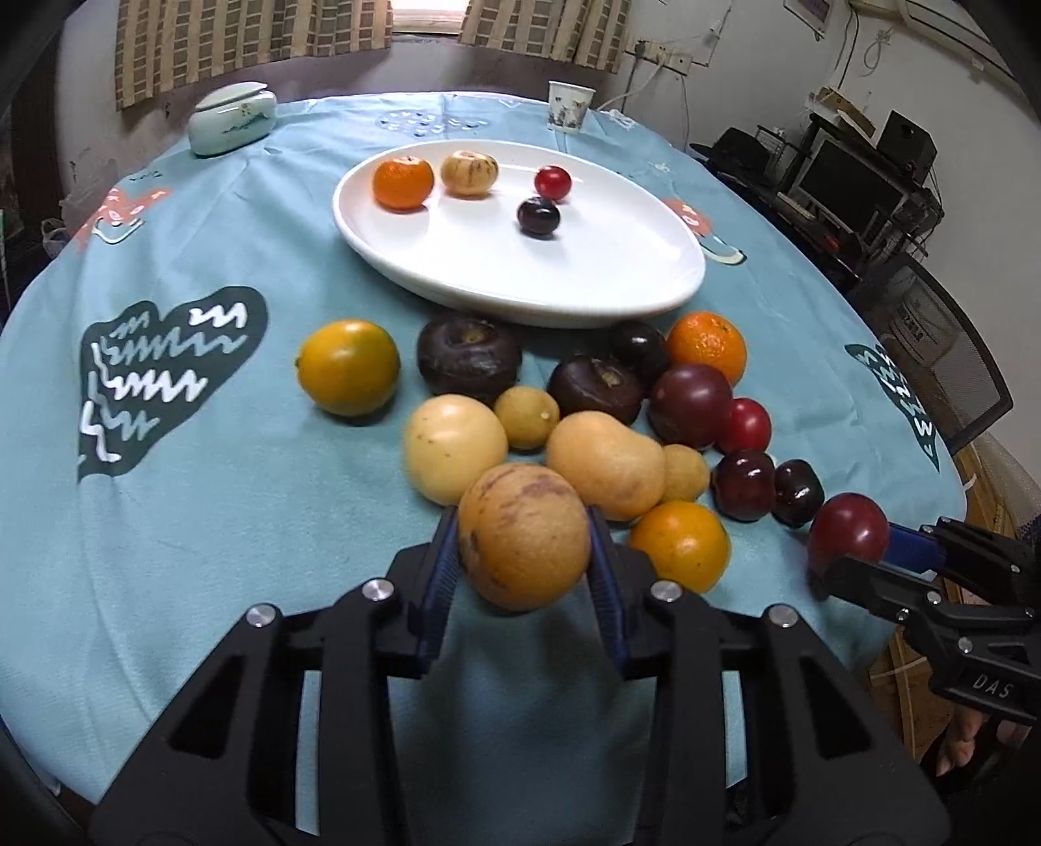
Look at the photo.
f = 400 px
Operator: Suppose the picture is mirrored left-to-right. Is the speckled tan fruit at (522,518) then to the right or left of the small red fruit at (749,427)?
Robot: Right
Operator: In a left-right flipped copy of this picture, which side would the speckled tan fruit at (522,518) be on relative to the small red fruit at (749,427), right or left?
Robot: Right
